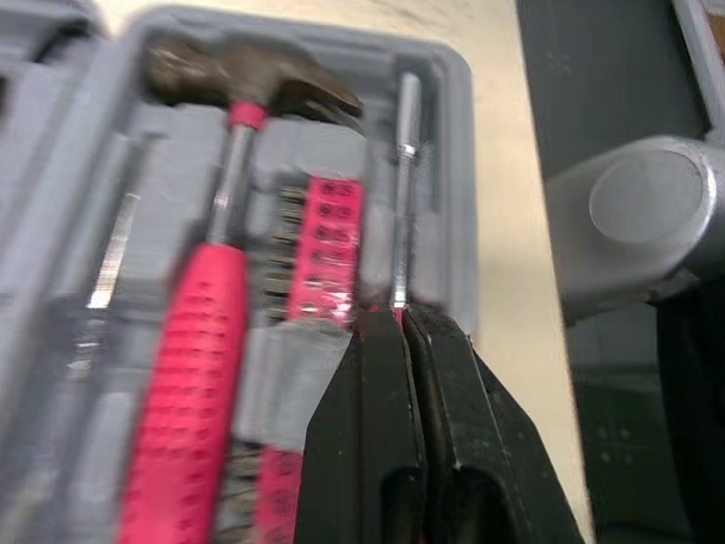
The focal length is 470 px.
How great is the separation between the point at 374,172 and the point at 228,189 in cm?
4.6

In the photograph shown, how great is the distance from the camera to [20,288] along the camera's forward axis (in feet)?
0.378

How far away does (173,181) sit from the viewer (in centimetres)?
13.7

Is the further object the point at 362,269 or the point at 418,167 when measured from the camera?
the point at 418,167

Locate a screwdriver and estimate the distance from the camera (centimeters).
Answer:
(404, 189), 15.1 centimeters

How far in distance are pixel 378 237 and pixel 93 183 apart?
0.083 meters

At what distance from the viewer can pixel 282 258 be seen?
5.31 inches

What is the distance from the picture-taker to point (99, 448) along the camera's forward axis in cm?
11.0

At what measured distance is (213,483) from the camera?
0.107 meters

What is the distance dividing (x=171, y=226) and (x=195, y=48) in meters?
0.071

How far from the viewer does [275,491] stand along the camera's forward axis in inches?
4.22

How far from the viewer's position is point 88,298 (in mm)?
121

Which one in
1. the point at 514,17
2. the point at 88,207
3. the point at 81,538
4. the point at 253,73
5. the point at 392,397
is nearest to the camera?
the point at 392,397

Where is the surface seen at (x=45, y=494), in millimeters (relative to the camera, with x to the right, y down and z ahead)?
(-71, 50, 104)

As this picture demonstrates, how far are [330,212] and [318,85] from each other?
0.047m

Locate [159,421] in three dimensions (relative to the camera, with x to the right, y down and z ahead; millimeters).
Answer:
(-48, 35, 109)

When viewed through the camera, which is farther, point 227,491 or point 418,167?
point 418,167

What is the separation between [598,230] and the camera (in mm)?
265
